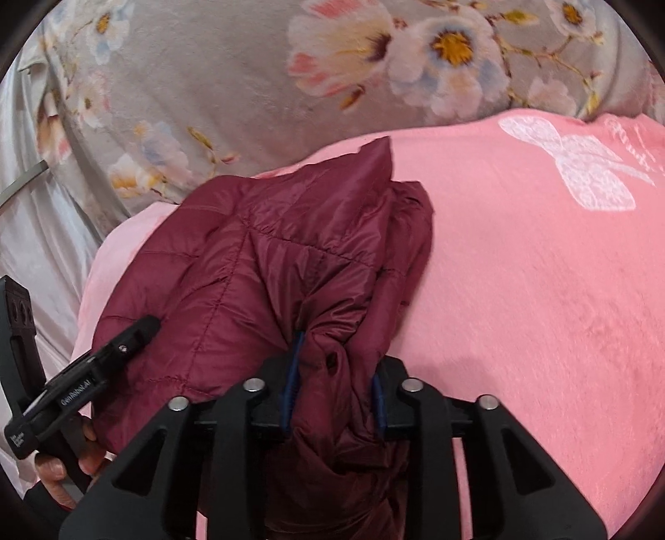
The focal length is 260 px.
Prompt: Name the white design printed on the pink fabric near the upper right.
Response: a bow

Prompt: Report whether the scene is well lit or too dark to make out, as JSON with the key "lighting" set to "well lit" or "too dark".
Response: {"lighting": "well lit"}

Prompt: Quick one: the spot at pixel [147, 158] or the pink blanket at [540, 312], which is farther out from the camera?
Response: the spot at pixel [147, 158]

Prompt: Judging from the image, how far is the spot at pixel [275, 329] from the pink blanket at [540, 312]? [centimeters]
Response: around 16.3 centimeters

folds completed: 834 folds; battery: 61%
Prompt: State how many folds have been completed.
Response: 834 folds

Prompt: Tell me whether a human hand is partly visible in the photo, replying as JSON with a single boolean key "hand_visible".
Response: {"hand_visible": true}

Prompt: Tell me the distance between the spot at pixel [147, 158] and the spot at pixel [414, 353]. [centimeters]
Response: around 62.1 centimeters

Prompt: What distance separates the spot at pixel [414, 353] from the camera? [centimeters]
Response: around 15.1 centimeters

